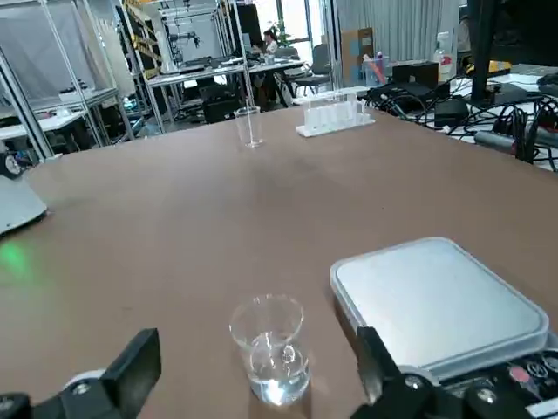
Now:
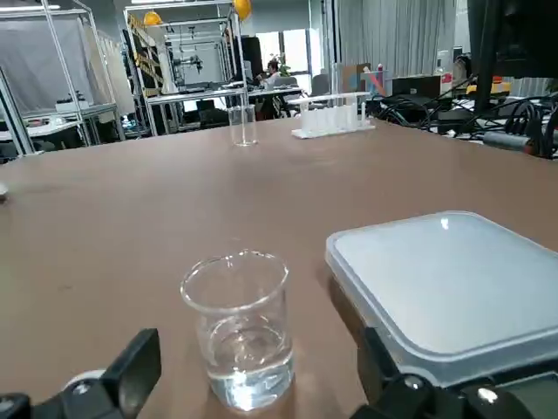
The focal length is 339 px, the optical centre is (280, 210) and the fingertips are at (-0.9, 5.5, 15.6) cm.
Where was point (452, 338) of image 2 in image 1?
[422, 355]
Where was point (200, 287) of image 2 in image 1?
[239, 323]
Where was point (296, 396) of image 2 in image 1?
[312, 395]
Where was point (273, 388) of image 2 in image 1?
[296, 389]
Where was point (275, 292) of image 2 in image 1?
[296, 331]
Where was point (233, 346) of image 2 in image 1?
[266, 358]
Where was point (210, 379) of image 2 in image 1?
[251, 382]
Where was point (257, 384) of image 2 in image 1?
[285, 387]
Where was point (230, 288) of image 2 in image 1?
[260, 320]
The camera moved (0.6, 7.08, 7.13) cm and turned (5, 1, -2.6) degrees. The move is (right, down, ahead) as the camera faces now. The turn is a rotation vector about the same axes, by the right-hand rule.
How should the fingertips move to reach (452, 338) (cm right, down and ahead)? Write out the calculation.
Match in image 1: (422, 355)
Lens distortion: small
With the camera's turn undone = (422, 355) rotated by (-5, -1, 2.6) degrees = (413, 397)
Parallax in y = 397 − 338 = 59 px
Pixels from centre = 397 − 210 = 187 px
Depth = (focal length × move down − pixels from centre × move ahead) / parallax = (339 × 7.08 − 187 × 7.13) / 59 = (2400.12 − 1333.31) / 59 = 1066.81 / 59 = 18.1 cm
Right of the camera = (x − centre x) × depth / focal length = (452 − 280) × 18.1 / 339 = 9.2 cm
Down from the camera = (y − centre y) × depth / focal length = (338 − 210) × 18.1 / 339 = 6.8 cm
Offset = (right, down, depth) − fingertips = (9.2, 6.8, 18.1) − (-0.9, 5.5, 15.6) = (10.1, 1.3, 2.5) cm
Is that point where the fingertips would close? no
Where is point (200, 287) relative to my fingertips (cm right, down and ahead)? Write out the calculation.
Match in image 1: (239, 323)
Lens distortion: small
With the camera's turn undone = (239, 323) rotated by (-5, -1, 2.6) degrees = (226, 355)
Parallax in y = 355 − 287 = 68 px
Pixels from centre = 355 − 210 = 145 px
Depth = (focal length × move down − pixels from centre × move ahead) / parallax = (339 × 7.08 − 145 × 7.13) / 68 = (2400.12 − 1033.85) / 68 = 1366.27 / 68 = 20.1 cm
Right of the camera = (x − centre x) × depth / focal length = (200 − 280) × 20.1 / 339 = -4.7 cm
Down from the camera = (y − centre y) × depth / focal length = (287 − 210) × 20.1 / 339 = 4.6 cm
Offset = (right, down, depth) − fingertips = (-4.7, 4.6, 20.1) − (-0.9, 5.5, 15.6) = (-3.8, -0.9, 4.5) cm
Is that point where the fingertips would close? no
